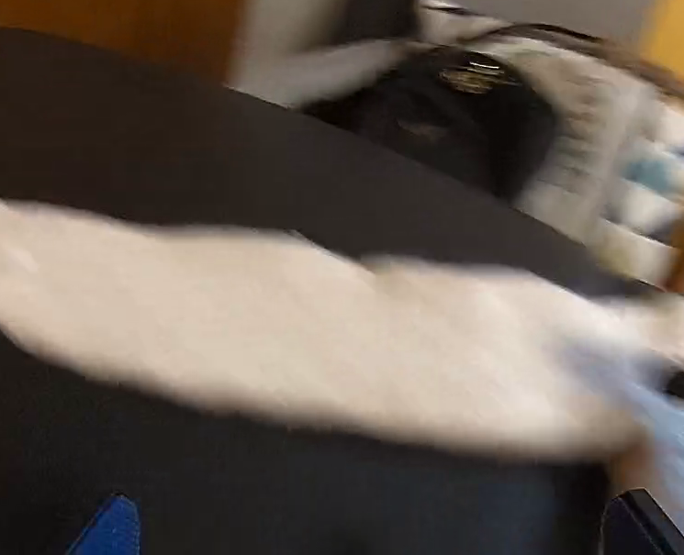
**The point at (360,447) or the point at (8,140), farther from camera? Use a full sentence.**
Between the point at (360,447) and the point at (8,140), the greater distance from the camera belongs to the point at (8,140).

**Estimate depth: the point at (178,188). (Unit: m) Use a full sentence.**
The camera sees the point at (178,188) at a depth of 0.309m.

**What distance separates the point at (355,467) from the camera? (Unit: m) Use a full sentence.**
The z-distance from the camera to the point at (355,467) is 0.188m.

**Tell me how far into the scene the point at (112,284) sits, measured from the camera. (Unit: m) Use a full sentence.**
The distance between the lens and the point at (112,284) is 0.229m.

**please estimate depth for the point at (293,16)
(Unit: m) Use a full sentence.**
In this image, the depth of the point at (293,16) is roughly 1.342m.

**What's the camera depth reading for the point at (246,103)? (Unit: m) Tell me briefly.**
The camera depth at the point at (246,103) is 0.453m.

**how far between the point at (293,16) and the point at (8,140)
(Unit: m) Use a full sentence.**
The distance from the point at (293,16) to the point at (8,140) is 1.185m.

